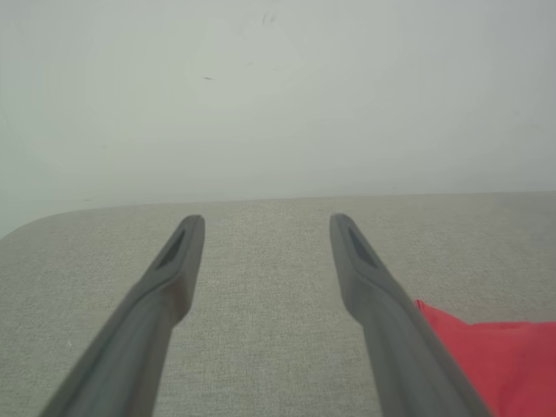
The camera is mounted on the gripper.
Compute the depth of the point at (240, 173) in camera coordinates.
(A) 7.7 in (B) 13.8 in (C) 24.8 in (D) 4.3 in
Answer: C
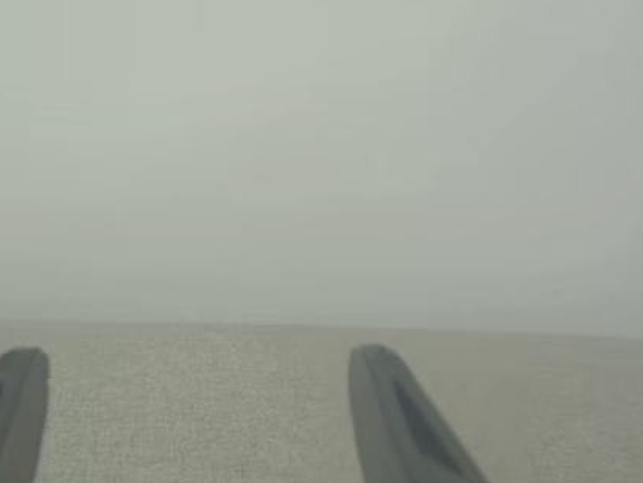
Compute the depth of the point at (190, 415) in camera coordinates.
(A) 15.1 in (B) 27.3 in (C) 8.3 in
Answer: A
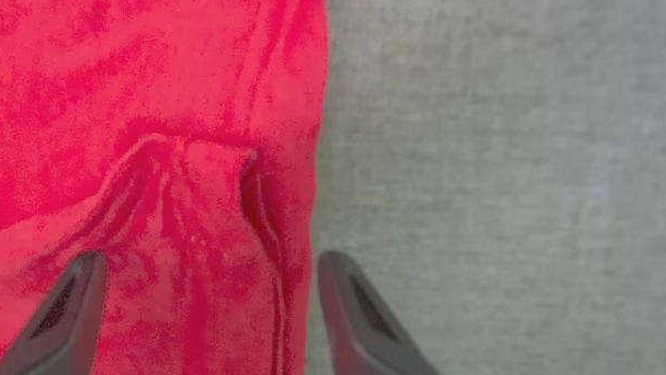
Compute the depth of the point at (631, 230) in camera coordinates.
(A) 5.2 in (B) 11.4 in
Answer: A
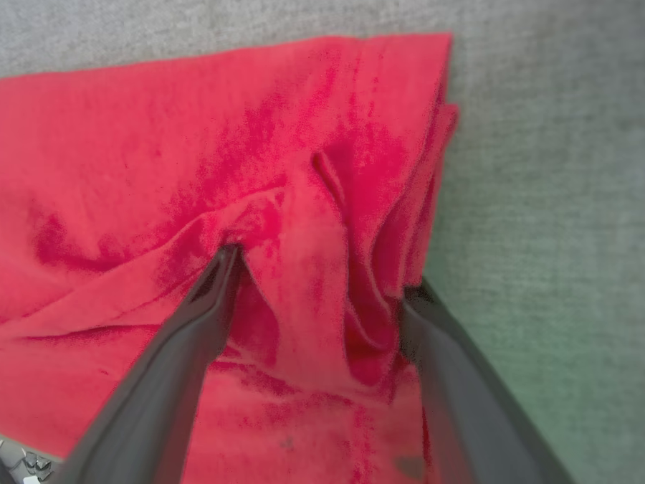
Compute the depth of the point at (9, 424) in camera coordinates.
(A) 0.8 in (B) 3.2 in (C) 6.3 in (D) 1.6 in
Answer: C
